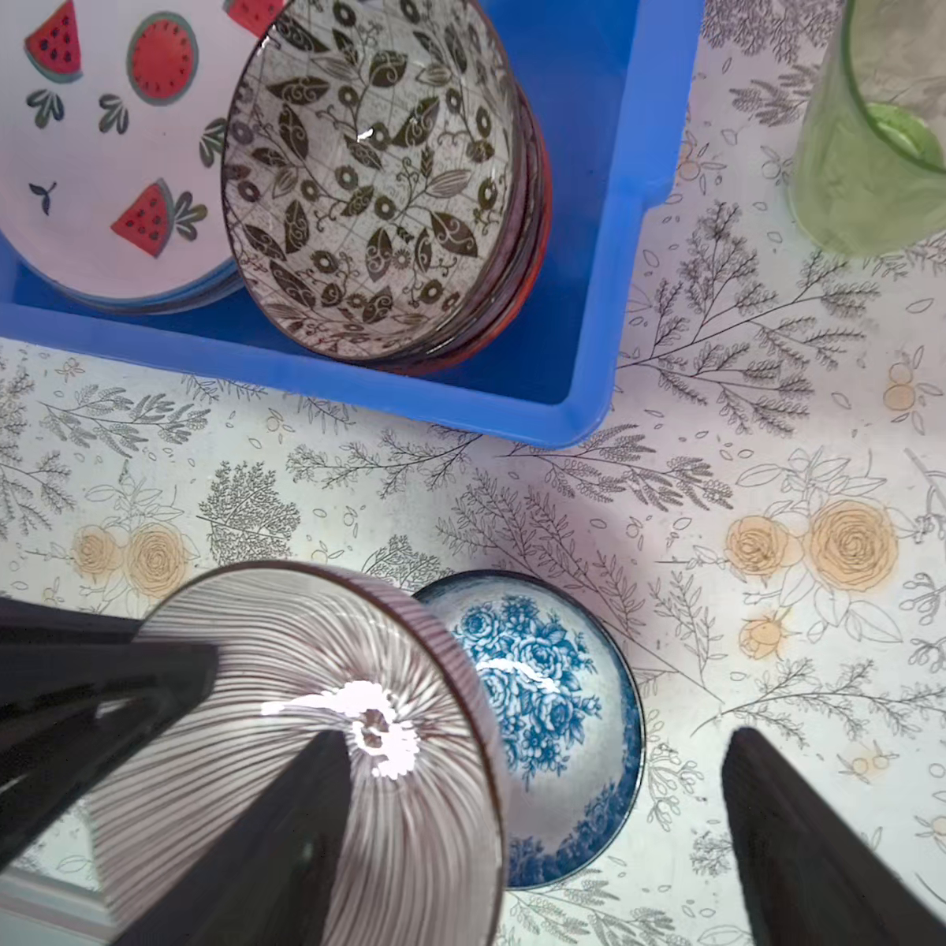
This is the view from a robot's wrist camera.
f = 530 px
(1) Is the leaf-patterned bowl located at x=370, y=195 inside 30 cm of the manipulator's finger tips?
Solution: Yes.
